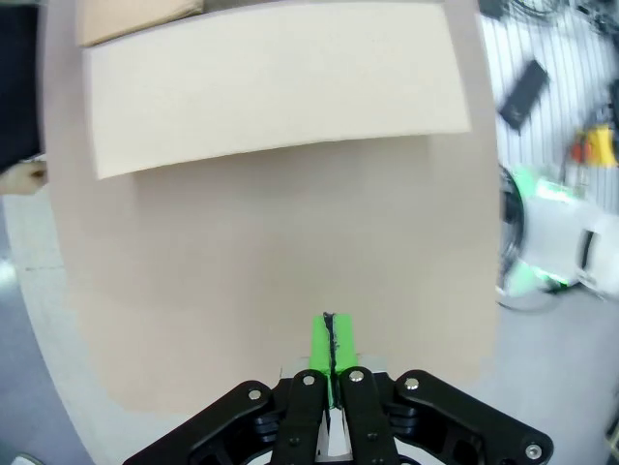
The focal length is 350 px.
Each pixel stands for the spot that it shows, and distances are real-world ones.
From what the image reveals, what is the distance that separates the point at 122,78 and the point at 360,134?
21.5cm

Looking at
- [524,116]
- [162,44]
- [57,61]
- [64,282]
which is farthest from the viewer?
[64,282]

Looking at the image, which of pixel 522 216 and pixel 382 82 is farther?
pixel 522 216

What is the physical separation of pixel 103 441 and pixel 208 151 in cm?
201.1

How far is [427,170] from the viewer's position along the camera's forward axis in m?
0.400

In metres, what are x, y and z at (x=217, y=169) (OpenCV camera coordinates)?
(-0.104, -0.077, 0.387)

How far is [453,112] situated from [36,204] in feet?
5.353

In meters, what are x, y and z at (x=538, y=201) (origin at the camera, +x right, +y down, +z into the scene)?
(0.407, -0.063, 0.523)

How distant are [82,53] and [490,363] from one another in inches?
28.57

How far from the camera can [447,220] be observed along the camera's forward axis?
41.4 centimetres

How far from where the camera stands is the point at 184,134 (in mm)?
266

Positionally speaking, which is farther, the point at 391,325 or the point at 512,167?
the point at 512,167

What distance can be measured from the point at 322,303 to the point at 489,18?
1.897 feet

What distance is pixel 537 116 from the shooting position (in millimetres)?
533

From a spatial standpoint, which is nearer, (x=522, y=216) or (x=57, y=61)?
(x=57, y=61)

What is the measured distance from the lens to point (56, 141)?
36.3 centimetres

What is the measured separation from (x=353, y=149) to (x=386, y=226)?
98 mm

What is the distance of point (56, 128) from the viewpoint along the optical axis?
359 millimetres

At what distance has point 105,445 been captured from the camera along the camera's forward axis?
1480 mm

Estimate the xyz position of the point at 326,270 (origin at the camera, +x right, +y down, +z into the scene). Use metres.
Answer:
(0.023, 0.041, 0.418)

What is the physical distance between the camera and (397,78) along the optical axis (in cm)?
27.0

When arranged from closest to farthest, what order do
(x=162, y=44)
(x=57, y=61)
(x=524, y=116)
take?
(x=162, y=44)
(x=57, y=61)
(x=524, y=116)

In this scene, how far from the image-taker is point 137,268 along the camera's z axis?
1.334 feet
